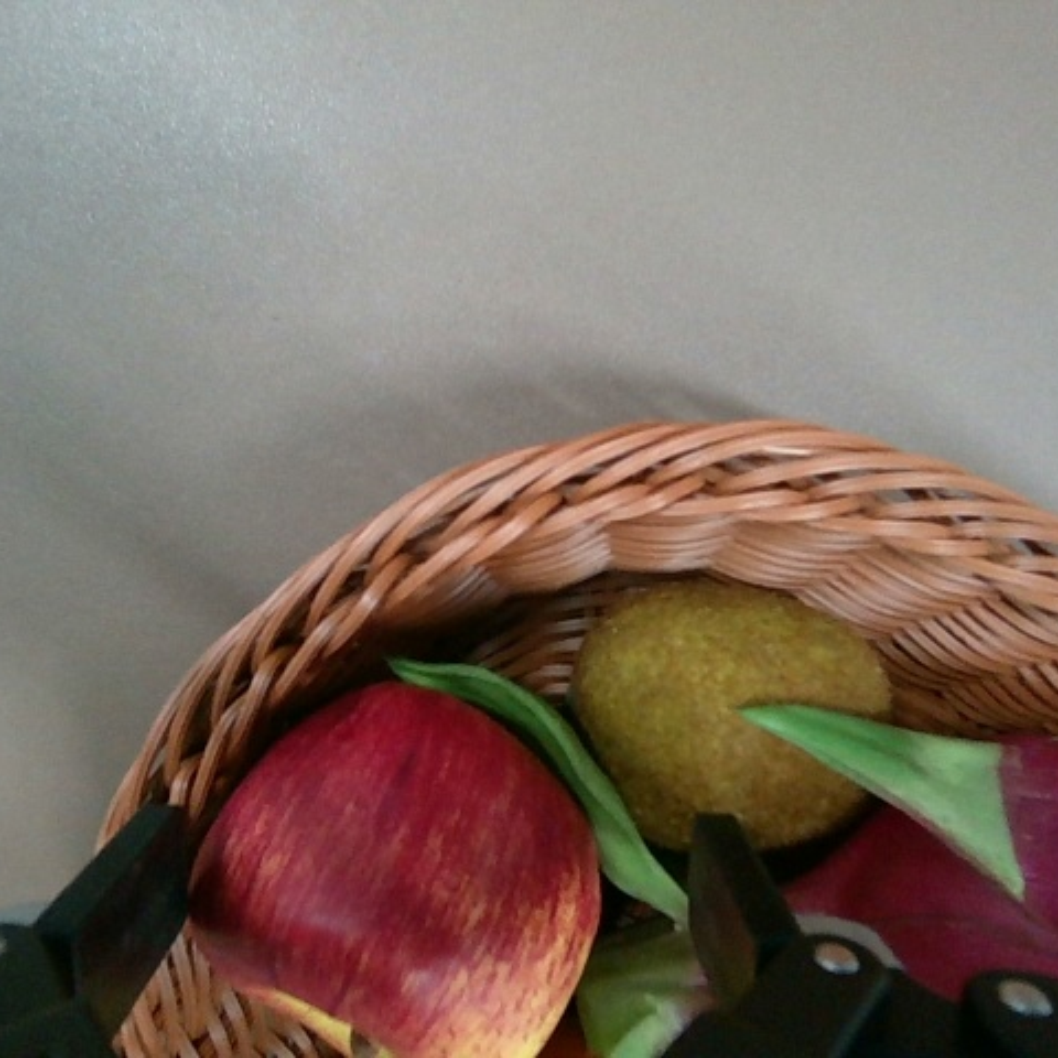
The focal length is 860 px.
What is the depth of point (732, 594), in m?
0.181
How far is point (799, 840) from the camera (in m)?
0.172
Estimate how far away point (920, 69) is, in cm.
20.3
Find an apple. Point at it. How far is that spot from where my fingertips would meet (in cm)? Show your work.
Where the fingertips would meet: pixel (440, 861), depth ≈ 16.4 cm
Apple: pixel (395, 887), depth ≈ 13.0 cm
Forward = object depth − fingertip depth = 13.0 − 16.4 = -3.4 cm
Right of the fingertips ≈ -0.5 cm
Down from the fingertips ≈ -0.9 cm
Total distance = √(forward² + right² + down²) = √((-3.4)² + (-0.5)² + (-0.9)²) = 3.6 cm
